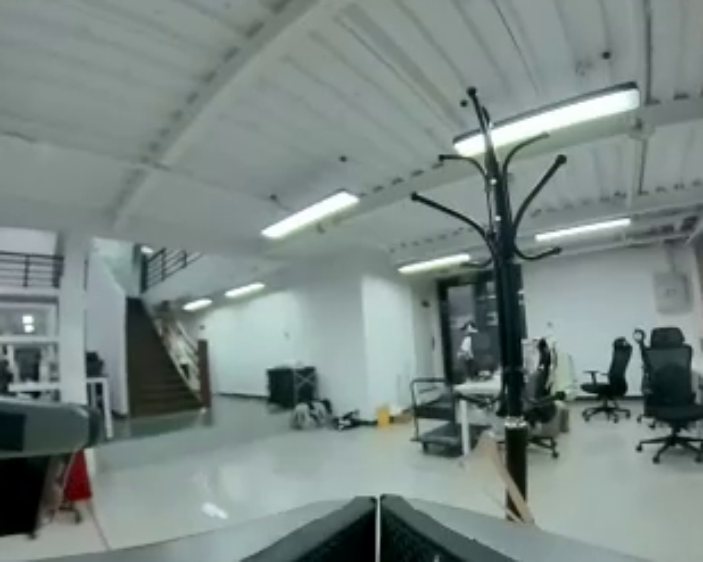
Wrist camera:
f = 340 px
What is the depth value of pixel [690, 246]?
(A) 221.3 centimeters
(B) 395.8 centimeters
(B)
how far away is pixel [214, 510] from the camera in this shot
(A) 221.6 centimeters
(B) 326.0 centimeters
(A)
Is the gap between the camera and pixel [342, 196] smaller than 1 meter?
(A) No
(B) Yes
(A)
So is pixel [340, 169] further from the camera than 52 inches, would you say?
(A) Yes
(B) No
(A)
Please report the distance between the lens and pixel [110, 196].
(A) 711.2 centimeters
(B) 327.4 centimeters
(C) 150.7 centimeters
(B)
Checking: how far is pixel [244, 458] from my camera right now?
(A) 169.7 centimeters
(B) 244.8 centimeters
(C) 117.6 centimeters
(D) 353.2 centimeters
(D)
